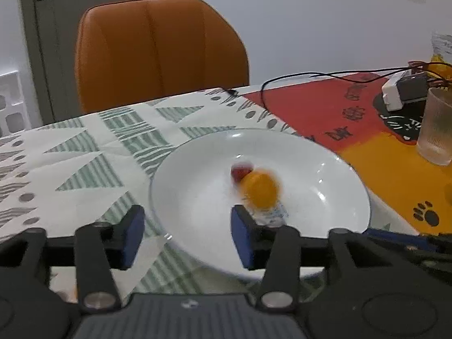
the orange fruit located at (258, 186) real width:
3.9 centimeters
